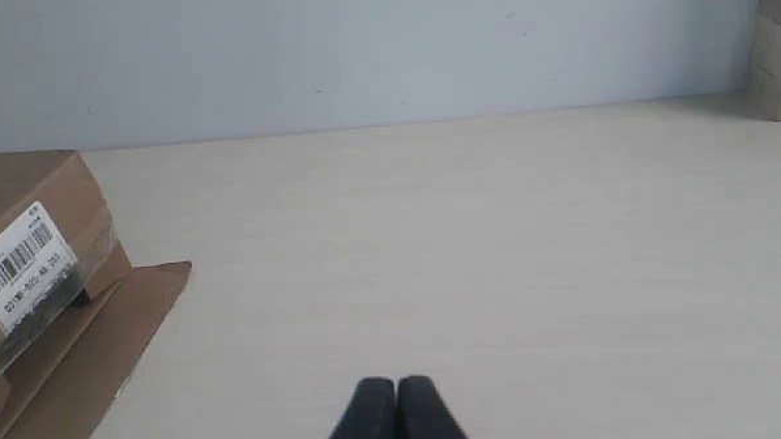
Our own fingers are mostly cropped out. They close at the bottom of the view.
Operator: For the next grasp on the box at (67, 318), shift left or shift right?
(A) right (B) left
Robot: (B) left
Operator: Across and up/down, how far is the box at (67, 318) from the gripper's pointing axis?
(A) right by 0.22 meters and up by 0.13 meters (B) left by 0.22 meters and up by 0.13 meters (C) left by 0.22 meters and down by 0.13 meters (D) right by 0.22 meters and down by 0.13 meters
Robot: (C) left by 0.22 meters and down by 0.13 meters
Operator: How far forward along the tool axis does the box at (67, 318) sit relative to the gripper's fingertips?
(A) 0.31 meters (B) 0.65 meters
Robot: (A) 0.31 meters
